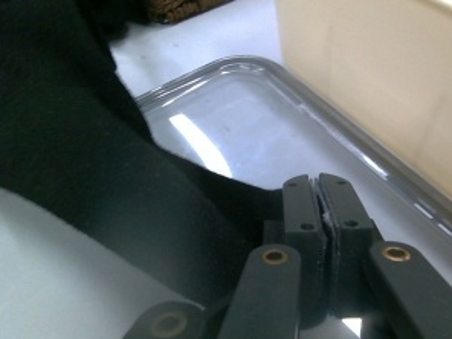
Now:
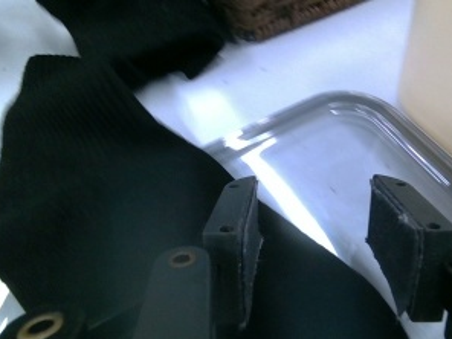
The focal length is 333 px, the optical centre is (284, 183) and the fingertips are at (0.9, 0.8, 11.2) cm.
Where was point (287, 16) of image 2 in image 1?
[195, 0]
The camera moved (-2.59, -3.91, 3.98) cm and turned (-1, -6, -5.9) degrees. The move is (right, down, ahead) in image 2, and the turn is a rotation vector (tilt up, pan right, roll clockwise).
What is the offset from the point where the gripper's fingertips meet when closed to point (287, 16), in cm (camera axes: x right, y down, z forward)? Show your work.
In image 1: (195, 0)
Lens distortion: small
Corrected for the turn = (195, 0) rotated by (1, 6, 5.9) degrees = (250, -10)
Parallax in x = 250 − 287 = -37 px
Pixels from centre = 250 − 284 = -34 px
Depth = (focal length × move right − pixels from centre × move ahead) ÷ parallax = (333 × (-2.59) − (-34) × 3.98) ÷ (-37) = (-862.47 − (-135.32)) ÷ (-37) = -727.15 ÷ (-37) = 19.7 cm
Right of the camera ≈ 0.2 cm
Down from the camera ≈ -10.1 cm
Offset = (right, down, depth) − fingertips = (0.2, -10.1, 19.7) − (0.9, 0.8, 11.2) = (-0.7, -10.9, 8.5) cm
Would the fingertips close on that exact spot? no
